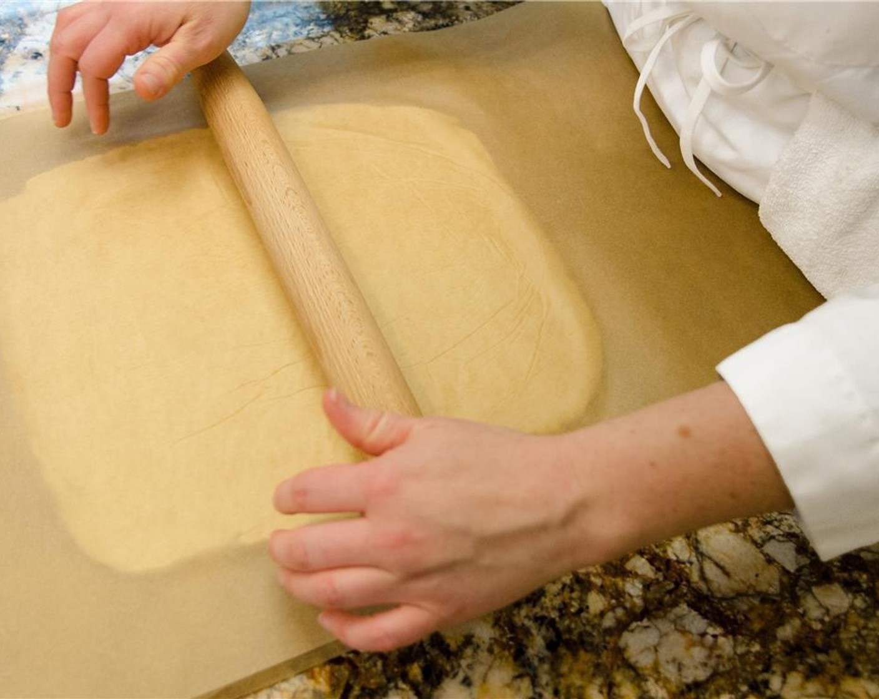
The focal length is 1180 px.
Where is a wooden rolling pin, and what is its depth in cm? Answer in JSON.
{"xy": [301, 243], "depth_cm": 76.0}
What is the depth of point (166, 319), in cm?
77.2
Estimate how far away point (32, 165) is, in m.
0.847
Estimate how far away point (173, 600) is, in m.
0.678
